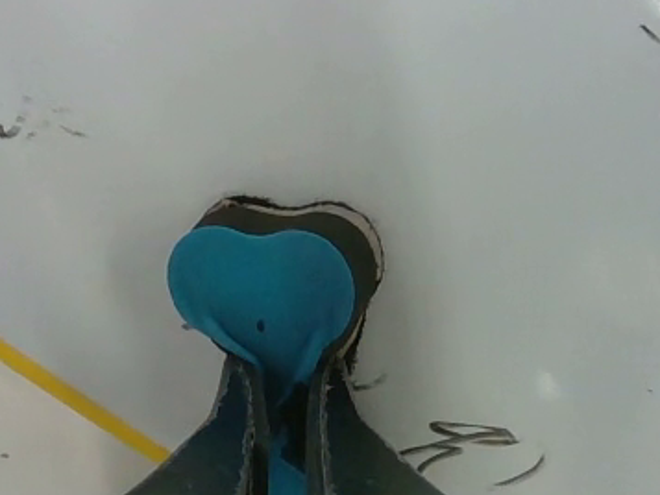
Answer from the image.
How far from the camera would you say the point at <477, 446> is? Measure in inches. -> Looks like 6.0 inches.
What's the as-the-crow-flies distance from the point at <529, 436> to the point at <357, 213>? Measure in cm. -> Somewhere around 5.9 centimeters.
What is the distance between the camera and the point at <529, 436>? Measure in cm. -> 15.1 centimeters from the camera.
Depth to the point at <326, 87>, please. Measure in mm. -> 140 millimeters or so.
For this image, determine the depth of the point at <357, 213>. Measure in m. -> It's 0.142 meters away.
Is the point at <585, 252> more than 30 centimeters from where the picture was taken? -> no
